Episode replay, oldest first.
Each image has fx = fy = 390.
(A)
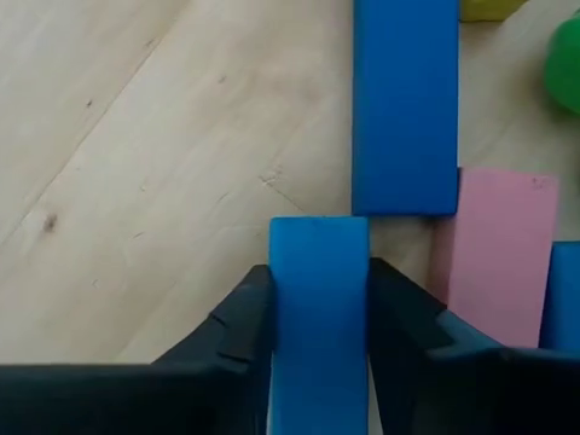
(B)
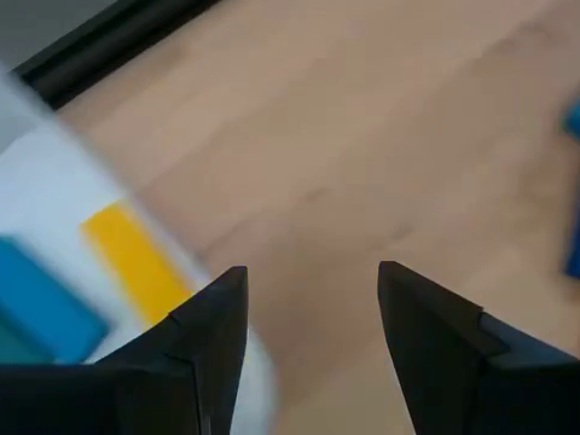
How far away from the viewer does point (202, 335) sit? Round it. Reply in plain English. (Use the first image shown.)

It's roughly 0.07 metres from the lens.

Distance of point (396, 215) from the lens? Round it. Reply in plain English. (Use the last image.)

Roughly 0.22 metres from the viewpoint.

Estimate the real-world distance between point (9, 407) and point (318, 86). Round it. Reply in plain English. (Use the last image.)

~0.21 metres

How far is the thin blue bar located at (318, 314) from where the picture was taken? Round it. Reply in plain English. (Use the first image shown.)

Somewhere near 0.09 metres.

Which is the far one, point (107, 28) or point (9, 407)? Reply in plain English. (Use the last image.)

That would be point (107, 28).

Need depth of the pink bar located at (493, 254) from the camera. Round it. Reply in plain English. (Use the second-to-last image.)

Looks like 0.10 metres.

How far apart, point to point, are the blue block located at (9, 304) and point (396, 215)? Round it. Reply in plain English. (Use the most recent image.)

It comes to 0.20 metres.

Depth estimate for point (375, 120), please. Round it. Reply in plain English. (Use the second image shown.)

Roughly 0.22 metres from the viewpoint.

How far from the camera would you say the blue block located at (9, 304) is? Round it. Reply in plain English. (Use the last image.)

It's about 0.18 metres away.

